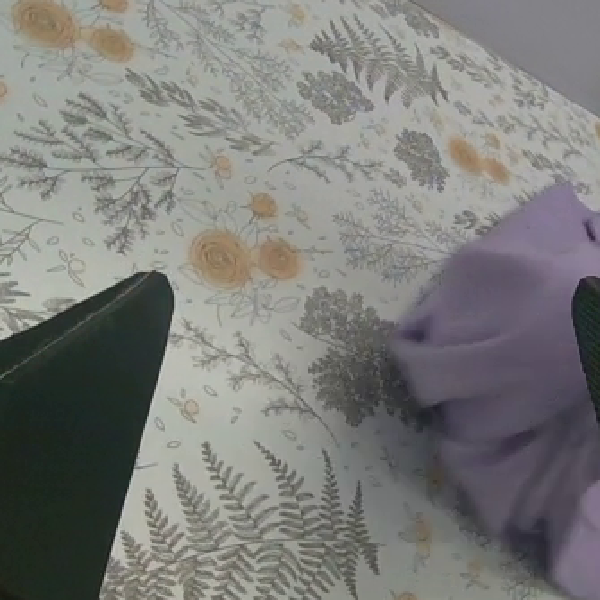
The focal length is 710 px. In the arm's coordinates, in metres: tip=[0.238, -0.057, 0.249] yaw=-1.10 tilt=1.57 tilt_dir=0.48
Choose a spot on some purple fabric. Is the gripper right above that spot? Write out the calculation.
Purple fabric: pixel (507, 455)
Going straight down, the gripper lands at: (35, 532)
Gap right in the picture ≈ 0.246 m
Gap up in the picture ≈ 0.077 m
Picture right, in the arm's axes = (cos(yaw), sin(yaw)) = (cos(-1.10), sin(-1.10)) = (0.454, -0.891)
Picture up, in the arm's axes = (-sin(yaw), cos(yaw)) = (0.891, 0.454)
Move = gap right · picture right + gap up · picture up = 0.246 · (0.454, -0.891) + 0.077 · (0.891, 0.454) = (0.180, -0.184) m
New position = tip + move = (0.238, -0.057) + (0.180, -0.184) = (0.418, -0.241) m
Length of the move = √(0.180² + (-0.184)²) = 0.257 m
Lined up (within 0.02 m)? 0.257 ≥ 0.02, so no
